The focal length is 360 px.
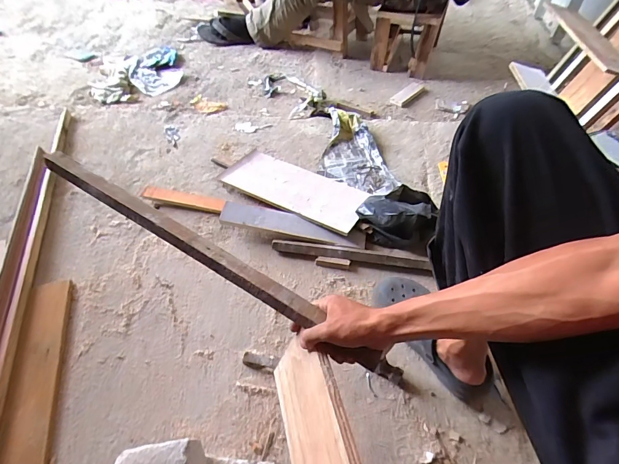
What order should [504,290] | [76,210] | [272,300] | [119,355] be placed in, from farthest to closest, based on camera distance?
[76,210], [119,355], [272,300], [504,290]

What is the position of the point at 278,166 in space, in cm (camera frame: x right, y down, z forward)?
(-8.9, -18.7, 103.4)

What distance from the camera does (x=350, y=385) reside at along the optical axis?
70.1 cm

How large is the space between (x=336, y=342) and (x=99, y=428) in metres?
0.507

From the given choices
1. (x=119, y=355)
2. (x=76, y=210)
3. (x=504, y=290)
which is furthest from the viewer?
(x=76, y=210)

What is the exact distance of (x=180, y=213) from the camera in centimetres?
95.1

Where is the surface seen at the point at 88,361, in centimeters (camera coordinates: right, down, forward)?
(-44.5, 26.2, 72.7)

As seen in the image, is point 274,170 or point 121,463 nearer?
point 121,463

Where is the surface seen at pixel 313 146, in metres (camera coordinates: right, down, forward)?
(0.012, -0.260, 1.104)

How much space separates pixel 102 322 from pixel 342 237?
0.560 metres

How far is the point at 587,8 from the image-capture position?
4.853 feet

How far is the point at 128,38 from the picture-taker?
5.204ft

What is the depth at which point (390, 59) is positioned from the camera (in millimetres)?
1523

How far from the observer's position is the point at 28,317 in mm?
773

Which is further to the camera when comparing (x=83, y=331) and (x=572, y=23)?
(x=572, y=23)

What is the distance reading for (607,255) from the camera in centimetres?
31.8

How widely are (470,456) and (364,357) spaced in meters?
0.330

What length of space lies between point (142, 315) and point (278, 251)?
32.8 cm

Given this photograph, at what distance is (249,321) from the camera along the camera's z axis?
77.5cm

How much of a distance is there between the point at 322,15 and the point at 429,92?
56.9 centimetres

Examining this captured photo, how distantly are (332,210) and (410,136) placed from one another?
44.9 cm

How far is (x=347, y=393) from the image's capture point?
2.270 feet

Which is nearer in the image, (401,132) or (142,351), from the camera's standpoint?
(142,351)
